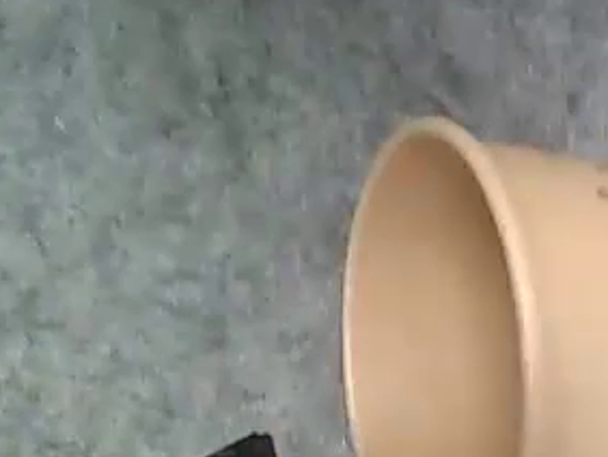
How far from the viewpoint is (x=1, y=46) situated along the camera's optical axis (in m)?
0.18

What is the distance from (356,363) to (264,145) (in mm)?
47

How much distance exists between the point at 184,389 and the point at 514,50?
9.7cm

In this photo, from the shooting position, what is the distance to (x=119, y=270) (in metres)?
0.19

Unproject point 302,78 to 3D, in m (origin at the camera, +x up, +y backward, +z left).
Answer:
(0.029, -0.196, 0.000)

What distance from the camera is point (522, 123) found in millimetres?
206

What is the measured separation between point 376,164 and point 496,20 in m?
0.04

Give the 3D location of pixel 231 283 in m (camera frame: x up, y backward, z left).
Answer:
(-0.011, -0.197, 0.015)

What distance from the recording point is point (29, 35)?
7.32 inches

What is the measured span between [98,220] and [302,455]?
0.210ft

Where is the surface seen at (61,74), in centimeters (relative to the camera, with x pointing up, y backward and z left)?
(2.9, -18.8, 4.5)

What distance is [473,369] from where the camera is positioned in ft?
0.65

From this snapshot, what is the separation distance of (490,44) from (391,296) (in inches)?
2.18

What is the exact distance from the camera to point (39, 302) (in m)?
0.19

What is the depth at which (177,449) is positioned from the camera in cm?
19.7

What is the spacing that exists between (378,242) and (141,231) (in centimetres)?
4.7

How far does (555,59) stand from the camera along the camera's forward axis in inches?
8.12

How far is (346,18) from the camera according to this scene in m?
0.20
